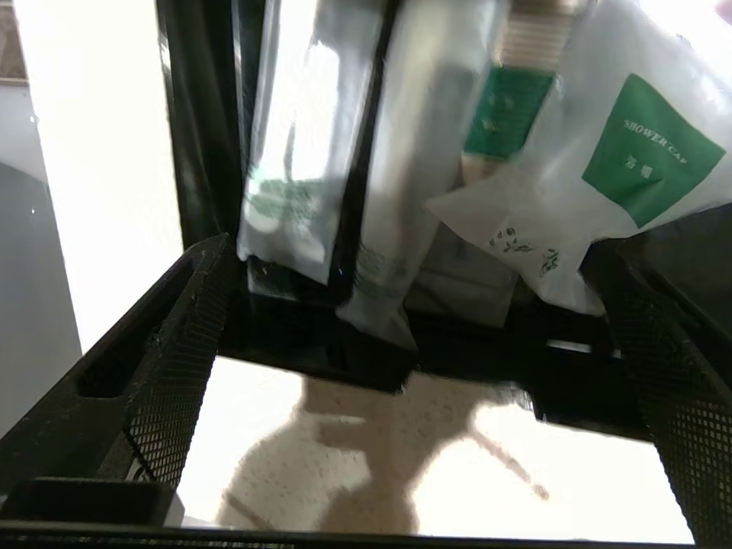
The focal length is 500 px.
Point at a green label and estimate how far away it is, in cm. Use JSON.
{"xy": [656, 157], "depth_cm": 12.6}
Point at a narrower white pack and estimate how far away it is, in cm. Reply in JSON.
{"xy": [703, 104], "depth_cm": 11.9}
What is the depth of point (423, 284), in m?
0.189
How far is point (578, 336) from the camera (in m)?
0.177
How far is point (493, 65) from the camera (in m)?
0.149
